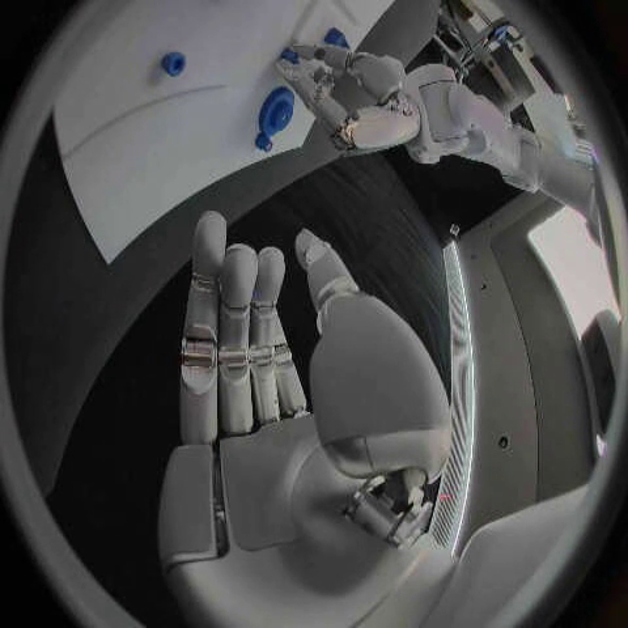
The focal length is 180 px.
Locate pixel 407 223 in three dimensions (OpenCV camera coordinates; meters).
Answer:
(1.138, -0.847, 1.784)

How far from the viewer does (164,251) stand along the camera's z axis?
0.662 feet

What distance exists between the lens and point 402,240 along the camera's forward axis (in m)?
1.540

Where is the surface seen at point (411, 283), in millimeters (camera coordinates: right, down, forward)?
(877, -209, 1378)

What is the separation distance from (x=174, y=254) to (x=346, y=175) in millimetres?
1537

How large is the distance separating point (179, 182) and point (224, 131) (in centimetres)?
6.9

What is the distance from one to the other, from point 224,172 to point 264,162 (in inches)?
4.90

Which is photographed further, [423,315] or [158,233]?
[423,315]

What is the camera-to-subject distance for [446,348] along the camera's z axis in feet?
4.847

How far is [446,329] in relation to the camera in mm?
1603

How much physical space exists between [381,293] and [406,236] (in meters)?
0.947

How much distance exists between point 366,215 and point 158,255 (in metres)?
1.429

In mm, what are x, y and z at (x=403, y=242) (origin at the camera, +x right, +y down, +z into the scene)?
(914, -555, 1539)

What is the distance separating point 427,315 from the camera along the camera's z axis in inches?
54.62

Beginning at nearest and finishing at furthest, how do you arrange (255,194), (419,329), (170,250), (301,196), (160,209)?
(160,209), (170,250), (255,194), (301,196), (419,329)

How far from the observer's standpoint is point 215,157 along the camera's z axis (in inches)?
6.54

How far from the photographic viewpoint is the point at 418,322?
125.9 cm

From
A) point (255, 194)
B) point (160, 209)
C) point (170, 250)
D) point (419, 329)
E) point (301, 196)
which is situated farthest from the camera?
point (419, 329)

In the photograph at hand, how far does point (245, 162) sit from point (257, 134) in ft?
0.140

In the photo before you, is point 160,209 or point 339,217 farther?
point 339,217

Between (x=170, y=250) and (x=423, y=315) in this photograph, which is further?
(x=423, y=315)

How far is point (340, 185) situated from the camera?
1261 mm

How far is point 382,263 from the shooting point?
1211 mm
